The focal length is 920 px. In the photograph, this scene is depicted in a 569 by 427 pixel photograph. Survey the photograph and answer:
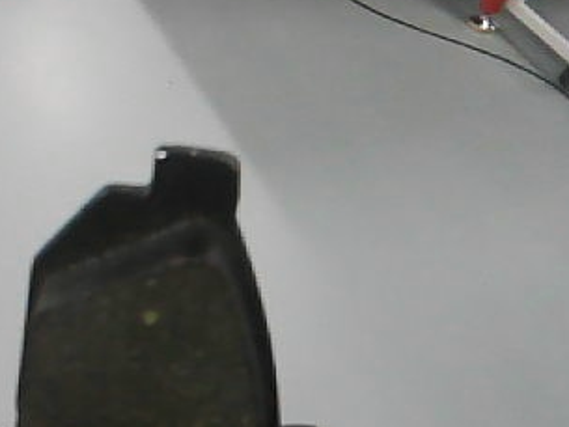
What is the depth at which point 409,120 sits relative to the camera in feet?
7.114

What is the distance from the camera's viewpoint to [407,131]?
2.133m

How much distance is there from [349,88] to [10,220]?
36.73 inches

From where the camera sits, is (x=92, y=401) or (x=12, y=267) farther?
(x=12, y=267)

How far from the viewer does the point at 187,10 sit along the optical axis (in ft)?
7.612

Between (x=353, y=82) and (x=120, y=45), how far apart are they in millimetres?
556

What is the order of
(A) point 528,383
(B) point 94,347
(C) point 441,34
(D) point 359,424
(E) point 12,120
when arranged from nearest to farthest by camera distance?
(B) point 94,347
(D) point 359,424
(A) point 528,383
(E) point 12,120
(C) point 441,34

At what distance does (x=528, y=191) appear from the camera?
2067 mm

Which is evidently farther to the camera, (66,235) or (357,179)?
(357,179)

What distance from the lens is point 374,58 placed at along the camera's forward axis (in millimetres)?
2337

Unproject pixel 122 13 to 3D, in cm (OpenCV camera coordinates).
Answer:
(-39.5, -48.9, 223.4)

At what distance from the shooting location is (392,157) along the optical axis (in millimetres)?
2045

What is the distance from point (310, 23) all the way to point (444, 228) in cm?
76.3

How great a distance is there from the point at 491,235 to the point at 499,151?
0.995 feet

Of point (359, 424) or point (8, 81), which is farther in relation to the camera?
point (8, 81)

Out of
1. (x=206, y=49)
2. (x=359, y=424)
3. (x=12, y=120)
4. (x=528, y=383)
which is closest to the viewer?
(x=359, y=424)

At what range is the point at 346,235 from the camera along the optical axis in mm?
1813

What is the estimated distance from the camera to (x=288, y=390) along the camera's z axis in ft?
4.867

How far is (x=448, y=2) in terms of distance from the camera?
2644 millimetres

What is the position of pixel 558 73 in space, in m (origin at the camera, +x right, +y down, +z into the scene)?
(0.676, -0.348, 2.470)

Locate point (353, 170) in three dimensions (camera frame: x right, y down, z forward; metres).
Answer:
(0.142, -0.089, 1.977)

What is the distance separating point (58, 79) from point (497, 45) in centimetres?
117.1

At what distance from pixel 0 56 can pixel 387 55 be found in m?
0.953
